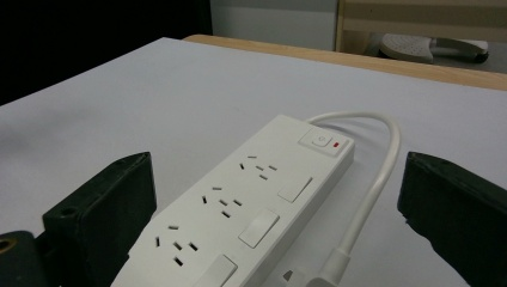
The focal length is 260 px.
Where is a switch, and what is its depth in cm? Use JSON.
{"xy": [264, 220], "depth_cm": 17.8}
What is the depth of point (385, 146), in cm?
25.5
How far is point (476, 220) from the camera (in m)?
0.064
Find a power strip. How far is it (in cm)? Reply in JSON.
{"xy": [215, 242], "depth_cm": 17.1}
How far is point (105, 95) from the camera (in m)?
0.418
